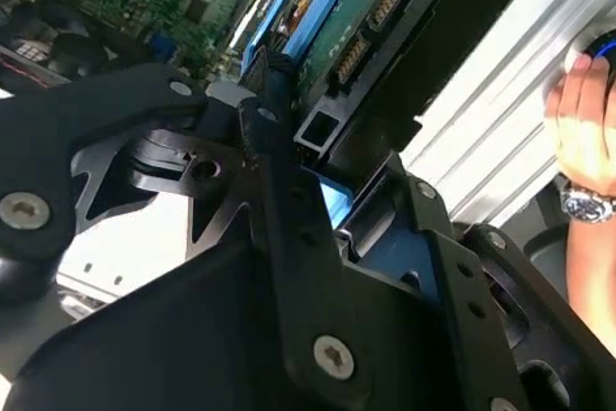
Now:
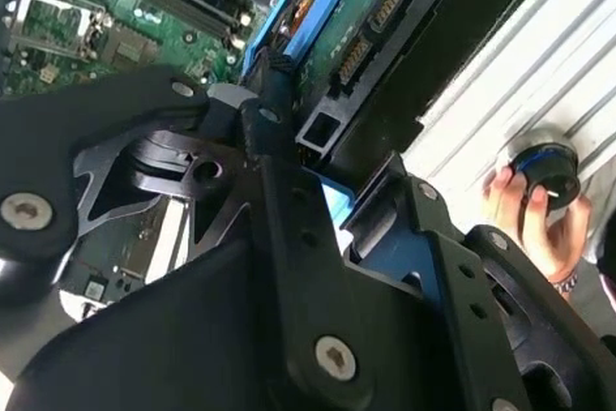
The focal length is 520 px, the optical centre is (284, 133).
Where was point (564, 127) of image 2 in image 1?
out of view
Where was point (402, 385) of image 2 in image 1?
on the gripper
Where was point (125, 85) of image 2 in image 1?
on the gripper
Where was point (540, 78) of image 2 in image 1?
out of view
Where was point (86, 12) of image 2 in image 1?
out of view
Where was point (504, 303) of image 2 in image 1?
on the gripper
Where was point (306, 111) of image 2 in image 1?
moved
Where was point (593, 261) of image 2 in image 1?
out of view
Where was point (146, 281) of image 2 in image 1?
hidden
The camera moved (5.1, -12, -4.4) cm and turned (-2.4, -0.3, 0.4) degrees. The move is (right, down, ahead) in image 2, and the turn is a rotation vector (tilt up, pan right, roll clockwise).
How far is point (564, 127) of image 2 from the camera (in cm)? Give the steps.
In image 1: out of view, so can't triangulate
Depth by eye ≈ 49.2 cm
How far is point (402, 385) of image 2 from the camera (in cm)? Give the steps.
In image 1: it moves with the camera, so can't triangulate
Depth by eye ≈ 7.0 cm
